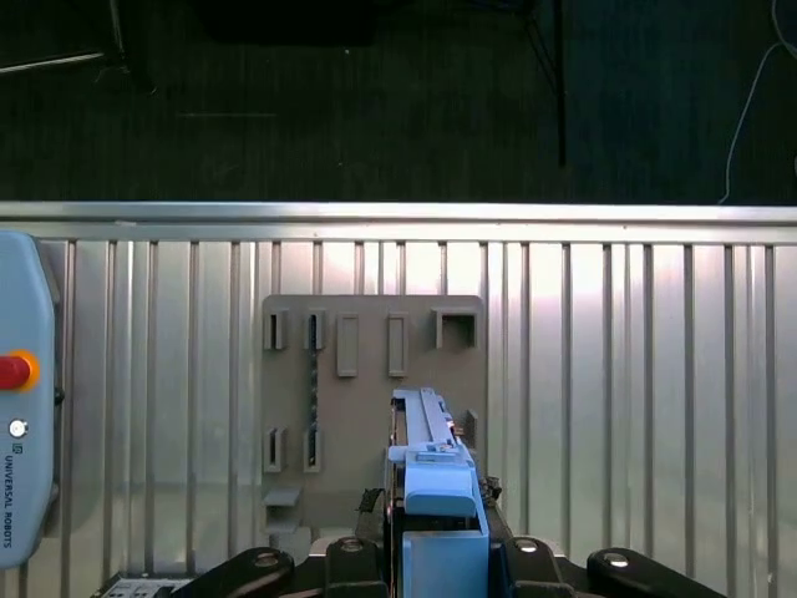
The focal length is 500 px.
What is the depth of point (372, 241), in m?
0.47
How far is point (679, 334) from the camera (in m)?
0.47
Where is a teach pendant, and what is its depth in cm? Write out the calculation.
Position in the image: (20, 410)
Endpoints: (28, 234), (28, 560)
Span in the image = 560 - 234 = 326 px
True span ≈ 28.3 cm
Depth = focal length × true span / span in the image = 500 × 28.3 / 326 = 43.4 cm
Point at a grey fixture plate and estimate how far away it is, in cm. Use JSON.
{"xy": [372, 373], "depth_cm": 45.8}
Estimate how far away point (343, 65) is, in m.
1.29
